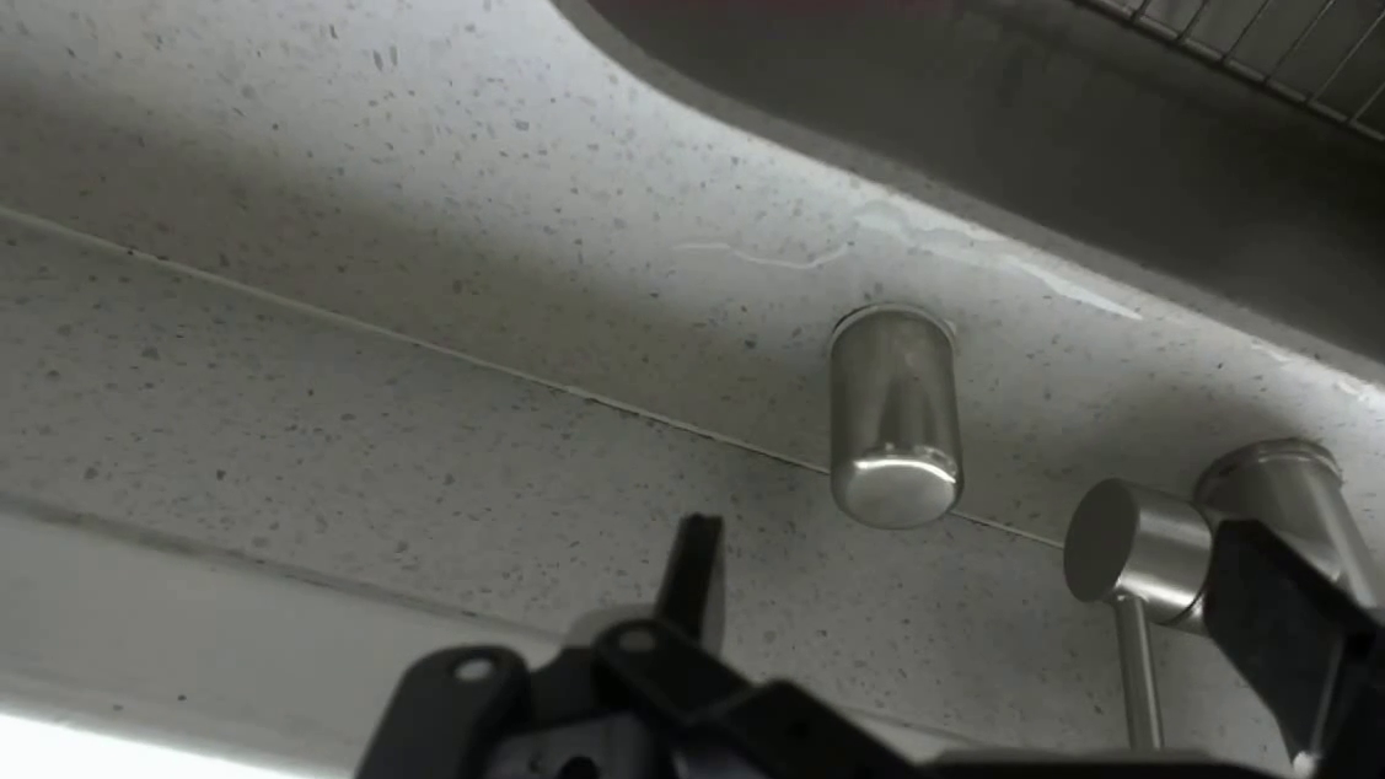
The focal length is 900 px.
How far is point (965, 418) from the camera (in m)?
0.344
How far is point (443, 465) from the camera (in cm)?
30.1
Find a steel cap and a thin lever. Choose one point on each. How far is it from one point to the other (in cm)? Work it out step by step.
Steel cap: pixel (896, 419), depth ≈ 27.7 cm
Thin lever: pixel (1138, 669), depth ≈ 28.3 cm
Gap across the image ≈ 10.9 cm
Depth gap = 28.3 − 27.7 = 0.6 cm
Total distance = √(gap across the image² + depth gap²) = √(10.9² + 0.6²) = 10.9 cm
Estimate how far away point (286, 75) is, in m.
0.262
